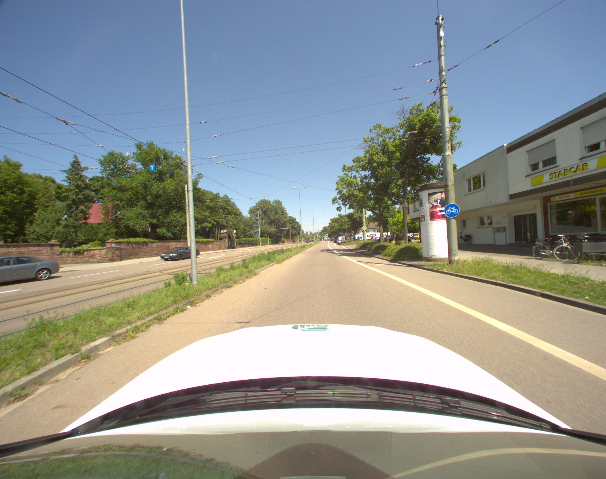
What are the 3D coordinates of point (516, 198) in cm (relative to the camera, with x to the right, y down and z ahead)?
(1379, -257, 1494)

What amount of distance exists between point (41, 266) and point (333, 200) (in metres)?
23.5

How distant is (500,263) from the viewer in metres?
8.52

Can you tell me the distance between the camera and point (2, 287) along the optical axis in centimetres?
1101

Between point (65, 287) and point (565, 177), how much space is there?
24.1 meters

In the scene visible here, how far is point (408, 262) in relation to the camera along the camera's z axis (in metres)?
12.3

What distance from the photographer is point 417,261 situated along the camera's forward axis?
39.6ft

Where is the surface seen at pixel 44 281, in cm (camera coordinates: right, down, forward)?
(-1441, 232, 1244)

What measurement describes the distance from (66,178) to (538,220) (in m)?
43.0

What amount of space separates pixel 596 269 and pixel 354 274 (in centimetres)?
742

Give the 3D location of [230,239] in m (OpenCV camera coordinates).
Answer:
(-18.25, 0.25, 54.21)

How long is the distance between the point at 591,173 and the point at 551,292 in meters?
9.58

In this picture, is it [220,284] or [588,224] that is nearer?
[220,284]

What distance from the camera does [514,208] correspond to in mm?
16954

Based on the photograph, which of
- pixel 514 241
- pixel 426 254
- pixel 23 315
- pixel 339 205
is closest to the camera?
pixel 23 315

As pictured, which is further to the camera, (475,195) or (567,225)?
(475,195)

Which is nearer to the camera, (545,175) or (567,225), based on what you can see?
(545,175)

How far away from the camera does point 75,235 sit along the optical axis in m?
24.9

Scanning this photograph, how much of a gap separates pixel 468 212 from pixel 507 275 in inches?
723

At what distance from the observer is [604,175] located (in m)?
9.87

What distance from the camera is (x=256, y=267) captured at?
11.0 metres

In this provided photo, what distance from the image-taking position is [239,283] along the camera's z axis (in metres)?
8.08

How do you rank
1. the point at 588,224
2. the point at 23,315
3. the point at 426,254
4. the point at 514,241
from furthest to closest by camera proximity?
the point at 514,241
the point at 588,224
the point at 426,254
the point at 23,315
